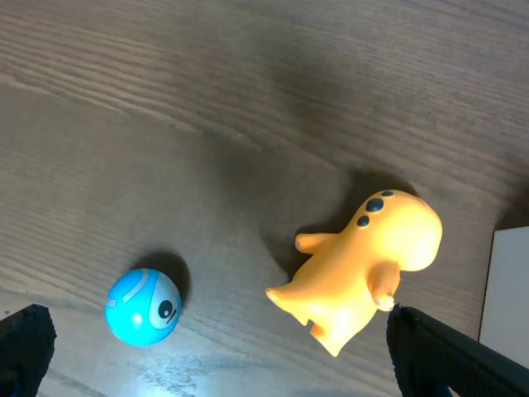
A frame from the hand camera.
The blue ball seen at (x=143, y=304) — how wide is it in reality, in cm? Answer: Approx. 5.6 cm
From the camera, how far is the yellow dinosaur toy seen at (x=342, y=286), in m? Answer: Approx. 0.257 m
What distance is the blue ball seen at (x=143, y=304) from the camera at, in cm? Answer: Approx. 26.1 cm
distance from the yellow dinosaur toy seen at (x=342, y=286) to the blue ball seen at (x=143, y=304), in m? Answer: Approx. 0.144 m
